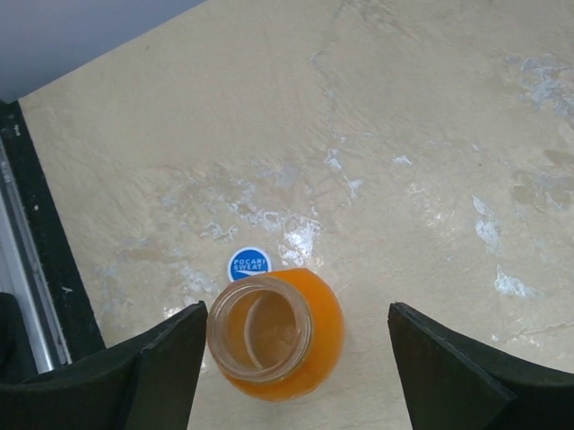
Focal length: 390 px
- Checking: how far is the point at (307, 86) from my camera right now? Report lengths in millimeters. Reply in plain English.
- About 302 mm from the camera.
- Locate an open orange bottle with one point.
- (284, 336)
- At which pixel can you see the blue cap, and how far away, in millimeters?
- (249, 265), 252 mm
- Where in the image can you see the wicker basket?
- This image doesn't seem to have a wicker basket in it.
